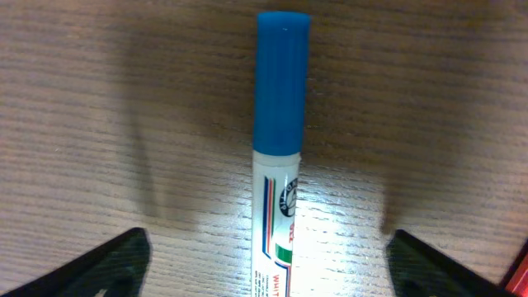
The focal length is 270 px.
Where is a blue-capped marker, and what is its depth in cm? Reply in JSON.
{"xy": [283, 32], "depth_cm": 6.9}
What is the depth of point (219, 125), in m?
0.091
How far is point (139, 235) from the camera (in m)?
0.092
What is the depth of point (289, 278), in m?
0.096
